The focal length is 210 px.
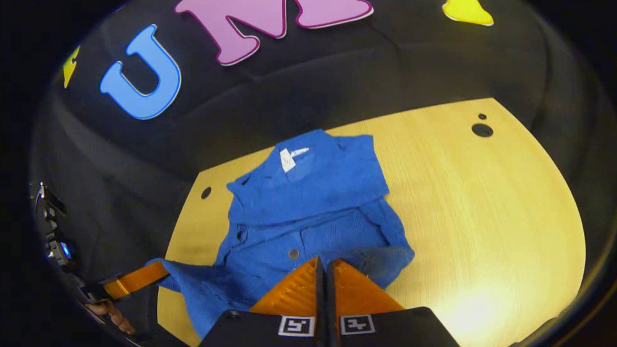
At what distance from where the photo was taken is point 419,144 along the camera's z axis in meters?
0.395

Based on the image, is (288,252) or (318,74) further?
(318,74)

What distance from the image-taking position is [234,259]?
14.86 inches

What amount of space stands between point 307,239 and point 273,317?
0.290 m

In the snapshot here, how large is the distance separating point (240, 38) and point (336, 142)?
0.374m

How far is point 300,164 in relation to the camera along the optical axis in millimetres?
502

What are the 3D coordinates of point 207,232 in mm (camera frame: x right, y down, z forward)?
(-287, 181, 487)

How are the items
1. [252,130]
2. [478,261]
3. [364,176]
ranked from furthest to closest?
[252,130] > [364,176] > [478,261]

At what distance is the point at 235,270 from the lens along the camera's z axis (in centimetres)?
35.2

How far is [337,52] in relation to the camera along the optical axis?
34.8 cm

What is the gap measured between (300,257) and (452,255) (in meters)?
0.252

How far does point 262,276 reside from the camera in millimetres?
320

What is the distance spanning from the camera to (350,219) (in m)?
0.336

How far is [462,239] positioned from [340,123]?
17.68 inches

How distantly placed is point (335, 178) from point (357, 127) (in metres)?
0.209

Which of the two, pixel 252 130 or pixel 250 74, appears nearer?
pixel 250 74

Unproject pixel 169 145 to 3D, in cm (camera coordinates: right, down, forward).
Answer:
(-52.1, -12.1, 60.6)

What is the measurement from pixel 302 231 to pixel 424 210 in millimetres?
223

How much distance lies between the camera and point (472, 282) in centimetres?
16.9

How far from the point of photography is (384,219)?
0.948 feet

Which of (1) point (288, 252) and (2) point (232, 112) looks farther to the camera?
(2) point (232, 112)

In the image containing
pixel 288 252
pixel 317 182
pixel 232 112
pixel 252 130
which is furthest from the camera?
pixel 252 130

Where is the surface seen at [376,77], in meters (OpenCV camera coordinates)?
(0.154, -0.257, 0.400)
